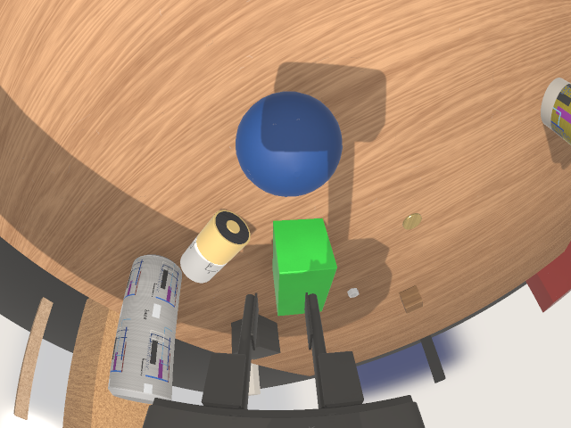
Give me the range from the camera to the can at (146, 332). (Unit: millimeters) 170 millimeters or so.
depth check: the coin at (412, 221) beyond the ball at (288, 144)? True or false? true
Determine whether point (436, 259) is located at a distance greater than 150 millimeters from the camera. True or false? true
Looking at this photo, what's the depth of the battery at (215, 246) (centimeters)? 18.1 centimeters from the camera.
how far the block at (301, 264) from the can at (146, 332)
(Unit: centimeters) Around 13.3 centimeters, point to point.
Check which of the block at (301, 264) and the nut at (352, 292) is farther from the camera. That would be the nut.
